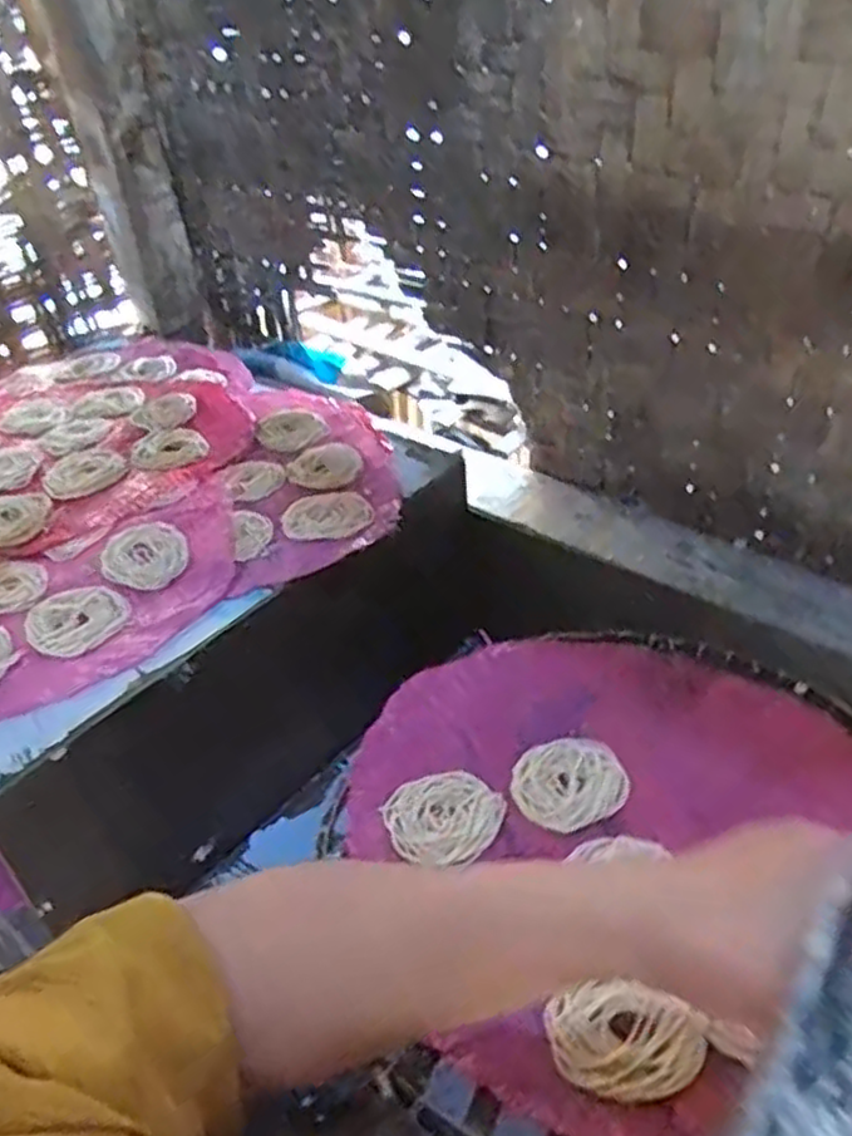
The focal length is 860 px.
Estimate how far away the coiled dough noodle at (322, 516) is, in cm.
78.0
